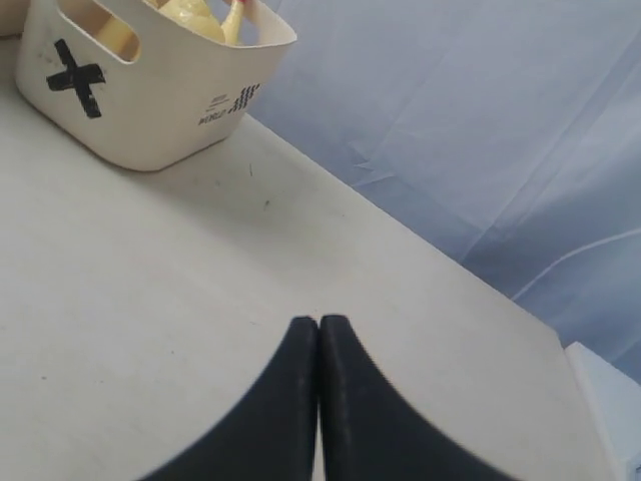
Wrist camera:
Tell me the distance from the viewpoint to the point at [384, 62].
about 74.4 centimeters
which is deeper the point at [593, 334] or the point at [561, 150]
the point at [593, 334]
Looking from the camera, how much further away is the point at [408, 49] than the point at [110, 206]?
about 32.9 centimeters
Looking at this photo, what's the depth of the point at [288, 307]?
about 42.9 centimeters
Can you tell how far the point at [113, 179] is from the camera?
about 42.4 centimeters
